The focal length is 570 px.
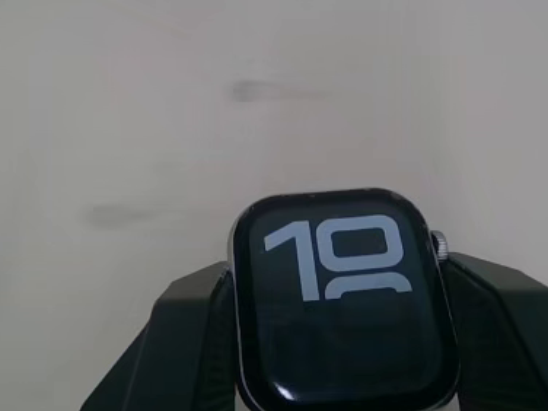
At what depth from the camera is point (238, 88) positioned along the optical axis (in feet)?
0.573

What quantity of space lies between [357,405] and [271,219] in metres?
0.033

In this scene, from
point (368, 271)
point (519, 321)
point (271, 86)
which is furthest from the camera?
point (271, 86)

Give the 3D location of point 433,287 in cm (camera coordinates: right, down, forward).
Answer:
(2.6, 1.3, 9.2)

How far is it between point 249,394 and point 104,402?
0.027m

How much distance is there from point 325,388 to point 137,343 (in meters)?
0.029

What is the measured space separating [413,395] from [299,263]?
0.027 m

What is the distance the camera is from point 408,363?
87 mm

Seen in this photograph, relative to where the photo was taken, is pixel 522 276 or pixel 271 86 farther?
pixel 271 86

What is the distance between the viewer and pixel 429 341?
88 millimetres

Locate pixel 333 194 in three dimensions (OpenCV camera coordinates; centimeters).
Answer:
(1.0, -0.2, 10.1)

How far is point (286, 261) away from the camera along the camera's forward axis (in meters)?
0.094

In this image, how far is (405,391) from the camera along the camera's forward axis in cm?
8.5

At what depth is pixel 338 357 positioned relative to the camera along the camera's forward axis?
0.286 ft

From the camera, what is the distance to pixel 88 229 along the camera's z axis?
15.4 centimetres

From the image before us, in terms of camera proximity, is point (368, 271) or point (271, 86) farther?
point (271, 86)

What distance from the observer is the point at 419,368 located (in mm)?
86

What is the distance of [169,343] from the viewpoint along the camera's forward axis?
7.3cm

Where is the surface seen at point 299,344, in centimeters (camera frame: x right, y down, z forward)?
(0.4, 2.1, 8.8)

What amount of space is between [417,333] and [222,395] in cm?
3.2

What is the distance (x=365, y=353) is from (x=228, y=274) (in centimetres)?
2.6

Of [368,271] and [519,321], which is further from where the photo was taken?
[368,271]

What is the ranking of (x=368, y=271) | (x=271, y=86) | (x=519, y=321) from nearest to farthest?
(x=519, y=321) < (x=368, y=271) < (x=271, y=86)
